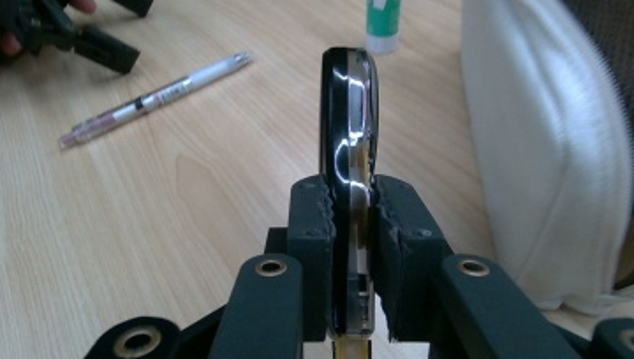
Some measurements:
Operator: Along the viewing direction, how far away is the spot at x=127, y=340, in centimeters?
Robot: Its depth is about 6 centimeters.
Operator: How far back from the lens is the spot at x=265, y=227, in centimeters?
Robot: It's roughly 20 centimeters from the lens.
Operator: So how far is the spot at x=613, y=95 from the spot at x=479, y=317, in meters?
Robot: Estimated: 0.08 meters.
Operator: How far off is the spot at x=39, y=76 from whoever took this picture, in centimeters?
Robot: I'd estimate 32 centimeters.
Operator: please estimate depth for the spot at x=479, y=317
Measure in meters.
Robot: Roughly 0.06 meters from the viewpoint.
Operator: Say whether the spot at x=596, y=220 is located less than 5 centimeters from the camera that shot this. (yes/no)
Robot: no
